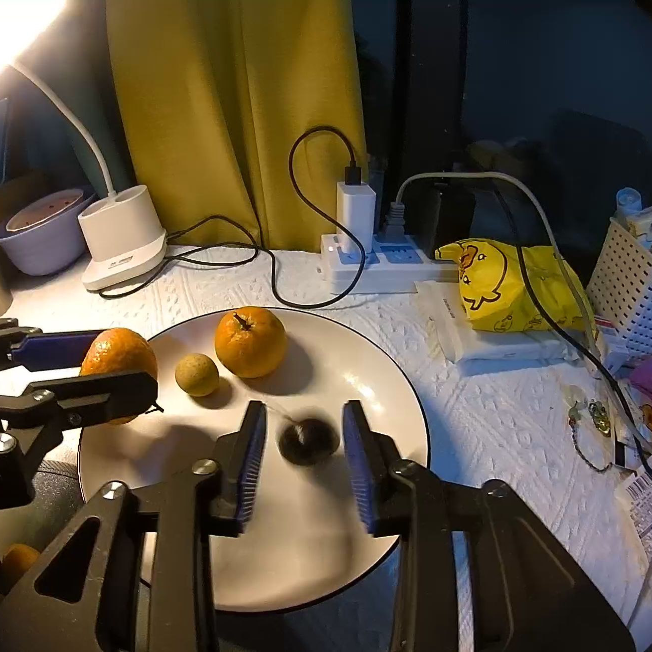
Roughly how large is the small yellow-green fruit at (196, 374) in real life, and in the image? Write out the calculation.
Real size ≈ 2.6 cm
Opposite edges: (186, 355), (207, 396)
Size in pixels = √((207 − 186)² + (396 − 355)²) = 46 px
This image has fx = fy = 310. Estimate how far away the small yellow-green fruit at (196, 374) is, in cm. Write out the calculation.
Distance from the camera = focal length × real size ÷ size in pixels = 310 × 2.6 ÷ 46 = 17.5 cm
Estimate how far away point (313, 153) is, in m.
0.24
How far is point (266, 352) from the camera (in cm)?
17.0
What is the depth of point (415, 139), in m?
0.26
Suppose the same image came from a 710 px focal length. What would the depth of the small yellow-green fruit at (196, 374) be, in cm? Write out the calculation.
Distance from the camera = focal length × real size ÷ size in pixels = 710 × 2.6 ÷ 46 = 40.1 cm
